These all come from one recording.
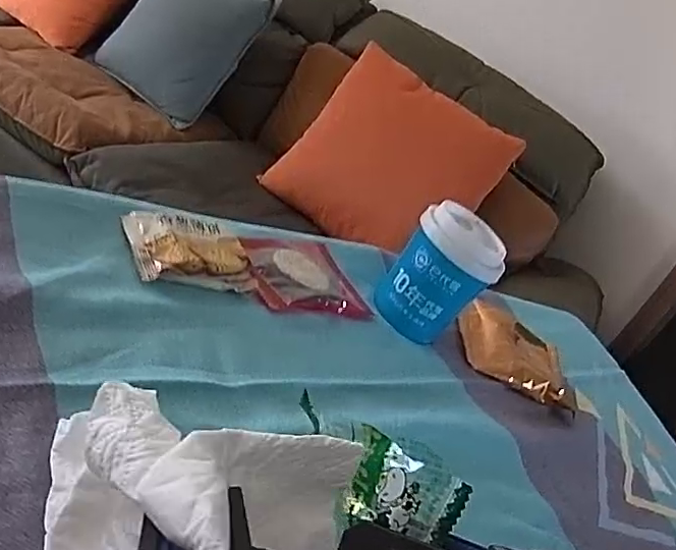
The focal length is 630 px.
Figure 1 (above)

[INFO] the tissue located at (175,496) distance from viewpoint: 0.1 m
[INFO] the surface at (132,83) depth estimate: 1.4 m
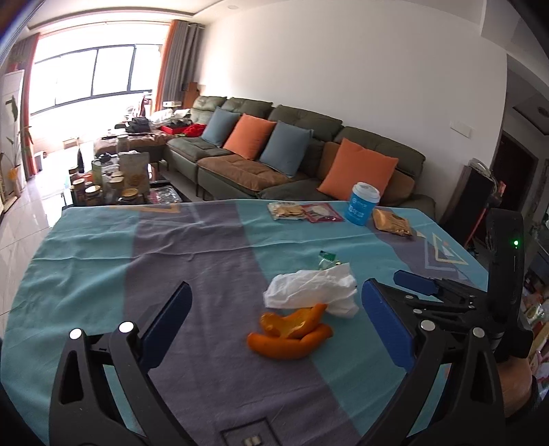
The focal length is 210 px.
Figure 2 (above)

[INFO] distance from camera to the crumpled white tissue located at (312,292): 0.2 m
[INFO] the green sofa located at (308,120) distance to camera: 1.6 m
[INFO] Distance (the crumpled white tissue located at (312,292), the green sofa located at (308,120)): 1.7 m
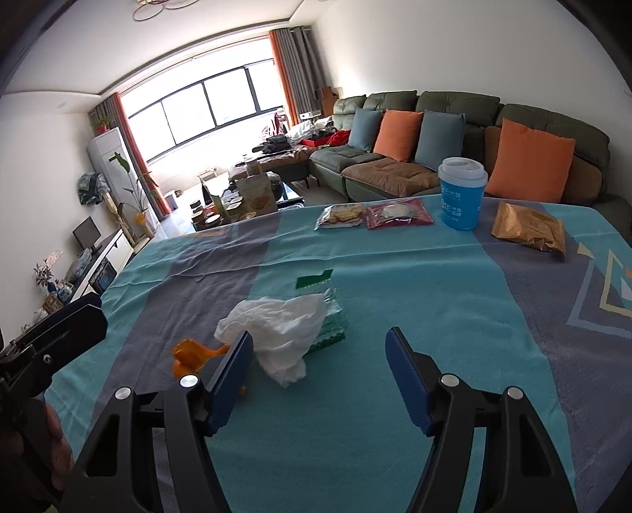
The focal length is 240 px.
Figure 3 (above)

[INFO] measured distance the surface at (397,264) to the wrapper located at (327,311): 0.1 m
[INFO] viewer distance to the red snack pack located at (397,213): 0.3 m
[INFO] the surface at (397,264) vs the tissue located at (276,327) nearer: The tissue located at (276,327)
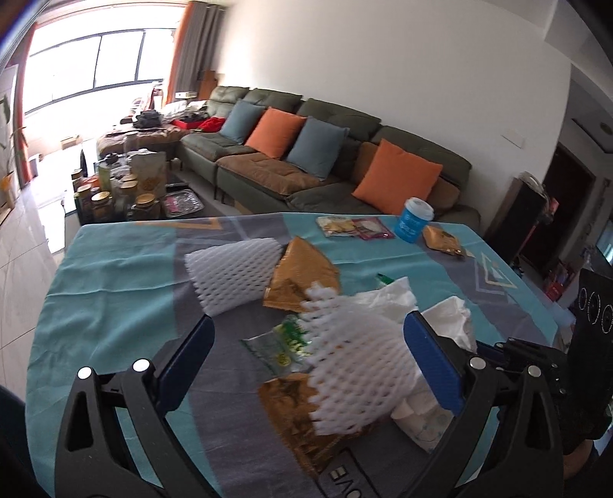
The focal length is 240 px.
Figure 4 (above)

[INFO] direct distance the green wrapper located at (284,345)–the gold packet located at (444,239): 0.4 m
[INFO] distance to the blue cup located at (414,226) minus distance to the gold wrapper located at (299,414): 0.3 m
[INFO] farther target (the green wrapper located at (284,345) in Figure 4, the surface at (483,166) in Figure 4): The surface at (483,166) in Figure 4
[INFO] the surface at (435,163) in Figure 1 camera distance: 1.3 m
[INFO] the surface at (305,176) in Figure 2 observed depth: 1.6 m
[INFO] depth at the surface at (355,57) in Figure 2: 1.3 m
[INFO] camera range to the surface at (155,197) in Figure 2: 0.9 m
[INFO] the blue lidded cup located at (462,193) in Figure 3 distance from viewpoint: 0.2 m
